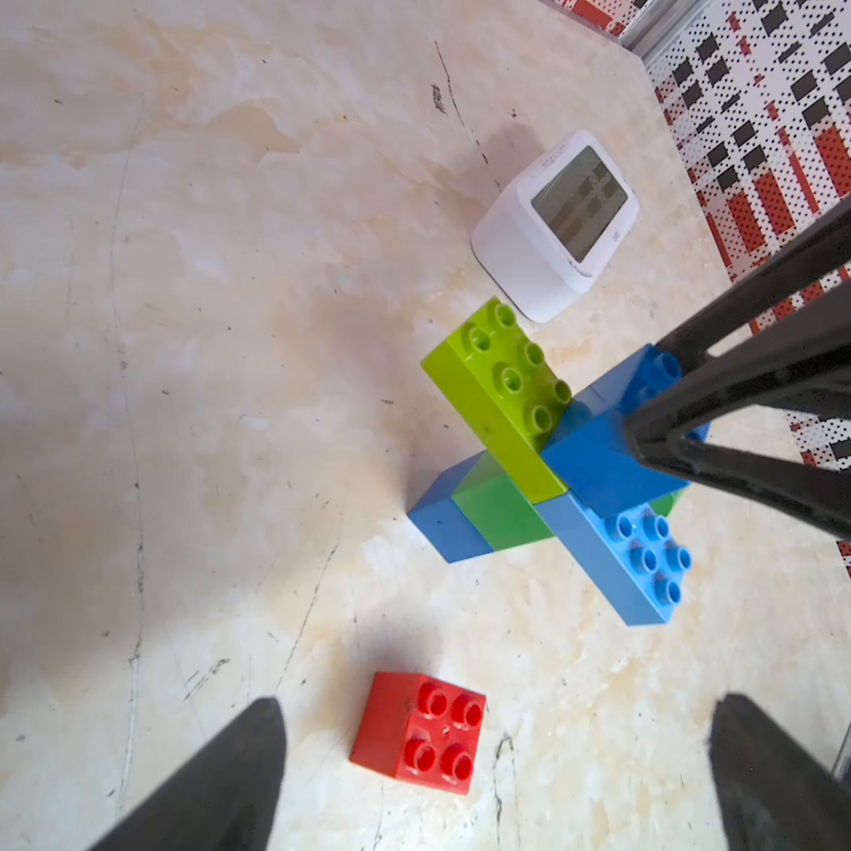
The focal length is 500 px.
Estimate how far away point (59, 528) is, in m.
0.161
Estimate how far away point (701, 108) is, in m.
0.617
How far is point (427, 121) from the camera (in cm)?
33.1
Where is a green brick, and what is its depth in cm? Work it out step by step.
Position in the image: (492, 373)
Opposite edges: (477, 436), (554, 374)
Apparent size = √((554 − 477)² + (436 − 374)²) = 99 px
True size ≈ 3.4 cm
Depth = focal length × true size / apparent size = 500 × 3.4 / 99 = 17.2 cm
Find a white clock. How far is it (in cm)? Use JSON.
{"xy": [551, 230], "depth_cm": 30.1}
